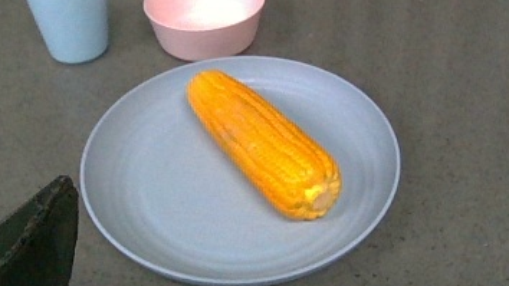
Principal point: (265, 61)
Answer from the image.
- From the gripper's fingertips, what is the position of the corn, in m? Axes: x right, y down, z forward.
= (-0.009, 0.033, 0.287)
